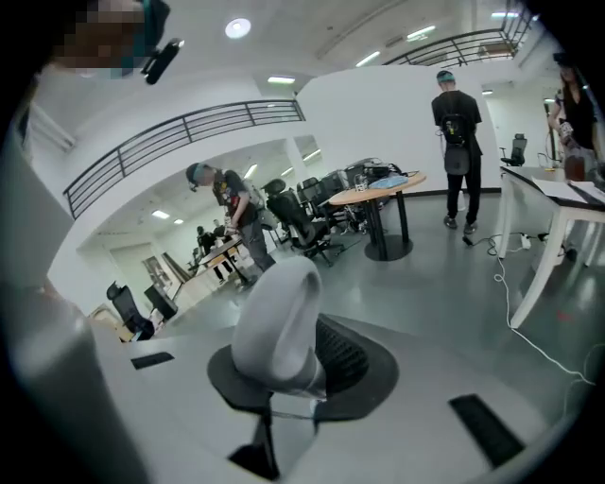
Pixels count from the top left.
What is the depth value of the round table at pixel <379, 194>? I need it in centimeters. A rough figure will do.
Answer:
about 100 centimeters
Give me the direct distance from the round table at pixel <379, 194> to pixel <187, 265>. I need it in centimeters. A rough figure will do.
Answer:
about 725 centimeters
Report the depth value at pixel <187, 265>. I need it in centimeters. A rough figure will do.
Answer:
about 523 centimeters
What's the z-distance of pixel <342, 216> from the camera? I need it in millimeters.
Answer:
about 2936 millimeters
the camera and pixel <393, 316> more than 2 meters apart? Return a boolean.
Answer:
false
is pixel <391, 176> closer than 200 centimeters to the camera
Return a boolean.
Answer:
true
